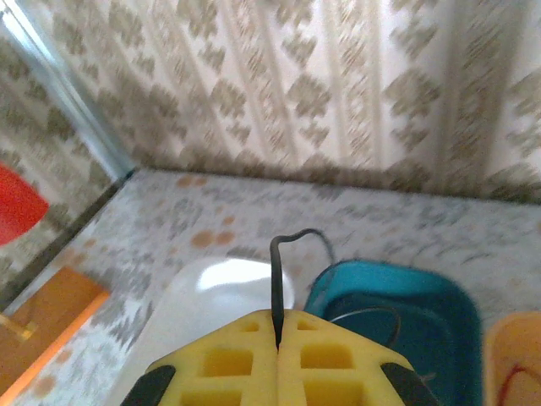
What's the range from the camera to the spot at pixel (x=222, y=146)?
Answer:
The depth is 0.631 meters.
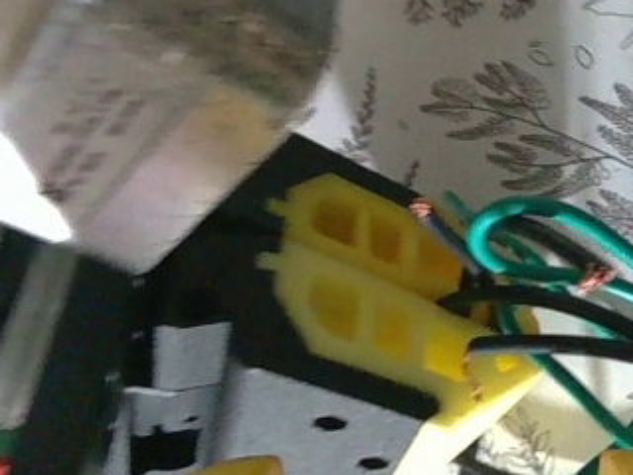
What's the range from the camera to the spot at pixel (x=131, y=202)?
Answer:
The depth is 0.093 meters.
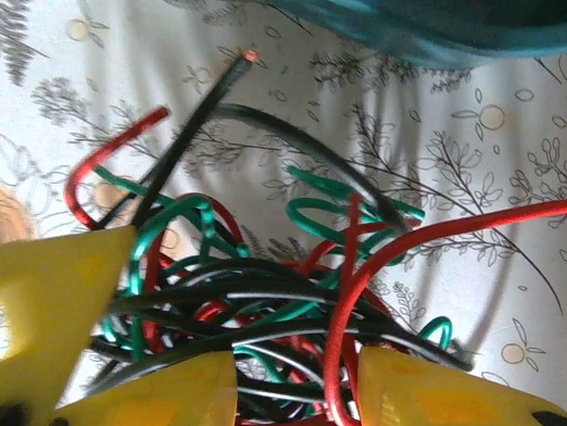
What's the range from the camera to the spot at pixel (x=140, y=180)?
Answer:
The depth is 0.164 meters.
